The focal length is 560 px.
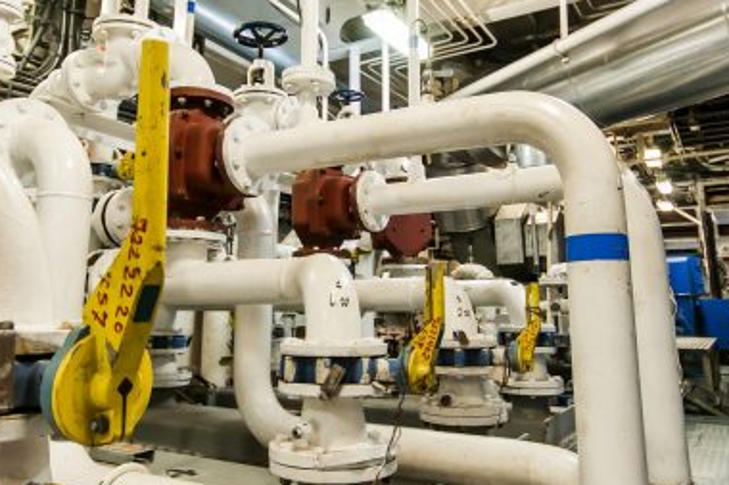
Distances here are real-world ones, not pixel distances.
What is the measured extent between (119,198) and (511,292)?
1617 mm

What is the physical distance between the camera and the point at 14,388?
0.49 meters

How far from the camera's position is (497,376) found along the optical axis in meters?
2.27

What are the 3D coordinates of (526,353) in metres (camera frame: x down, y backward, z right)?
(0.42, -2.11, 0.61)

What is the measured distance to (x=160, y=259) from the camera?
494 millimetres

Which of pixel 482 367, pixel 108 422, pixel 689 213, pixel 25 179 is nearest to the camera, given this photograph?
pixel 108 422

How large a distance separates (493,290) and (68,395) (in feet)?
6.99

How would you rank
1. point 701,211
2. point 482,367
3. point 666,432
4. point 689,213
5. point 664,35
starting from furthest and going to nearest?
point 689,213
point 701,211
point 664,35
point 482,367
point 666,432

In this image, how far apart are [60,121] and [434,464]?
51.8 inches

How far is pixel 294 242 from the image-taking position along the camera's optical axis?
3.42 m

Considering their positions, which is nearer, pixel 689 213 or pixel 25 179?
pixel 25 179

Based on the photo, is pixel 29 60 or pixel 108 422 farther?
pixel 29 60

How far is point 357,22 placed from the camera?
3566 millimetres

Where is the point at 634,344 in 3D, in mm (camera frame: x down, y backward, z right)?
(164, -897, 435)

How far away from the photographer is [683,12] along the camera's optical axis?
2.26 meters

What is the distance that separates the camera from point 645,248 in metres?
1.29

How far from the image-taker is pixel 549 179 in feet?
5.32

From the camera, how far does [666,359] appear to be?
125 centimetres

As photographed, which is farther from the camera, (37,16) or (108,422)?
(37,16)

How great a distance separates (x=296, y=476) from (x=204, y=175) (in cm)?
76

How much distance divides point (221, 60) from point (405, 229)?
5.87 feet

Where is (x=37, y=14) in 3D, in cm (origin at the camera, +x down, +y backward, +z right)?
(-109, -267, -156)

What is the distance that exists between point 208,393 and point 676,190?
7.74m
